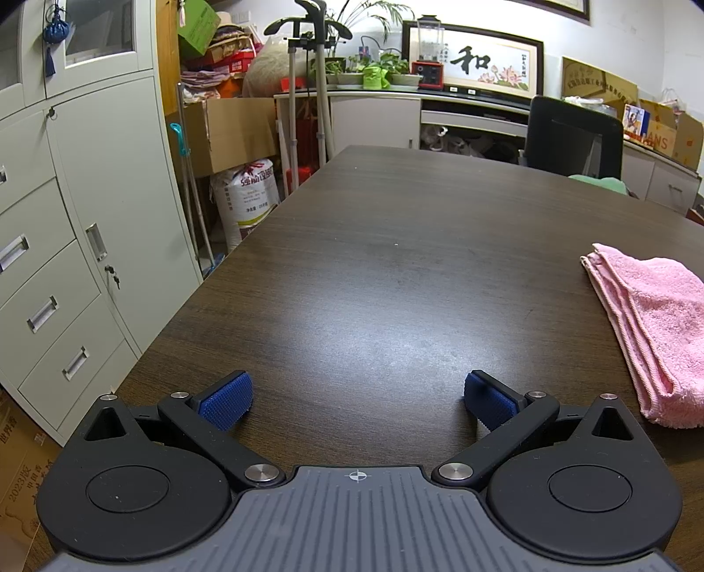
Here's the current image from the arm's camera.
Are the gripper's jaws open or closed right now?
The gripper is open, with a wide gap between its two blue-padded fingers.
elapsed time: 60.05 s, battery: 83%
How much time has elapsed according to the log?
60.05 s
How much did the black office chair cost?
Can't tell from the photo.
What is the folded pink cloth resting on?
The folded pink cloth is on the dark wooden table.
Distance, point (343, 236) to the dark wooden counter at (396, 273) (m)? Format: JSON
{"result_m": 0.066}
